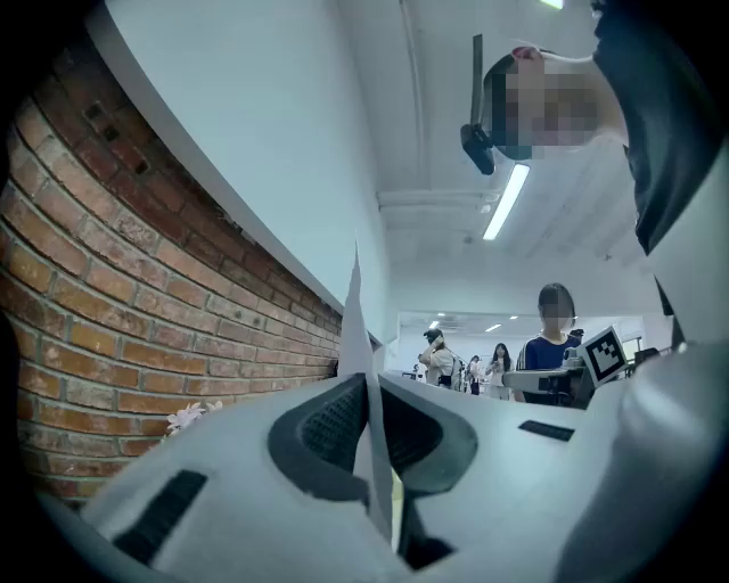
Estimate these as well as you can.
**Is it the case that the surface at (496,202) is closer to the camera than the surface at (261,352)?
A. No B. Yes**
A

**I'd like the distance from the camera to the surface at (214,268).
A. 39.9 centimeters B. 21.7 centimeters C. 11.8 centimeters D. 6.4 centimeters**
A

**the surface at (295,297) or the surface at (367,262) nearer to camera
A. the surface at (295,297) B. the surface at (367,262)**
A

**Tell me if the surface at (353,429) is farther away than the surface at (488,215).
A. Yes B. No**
B

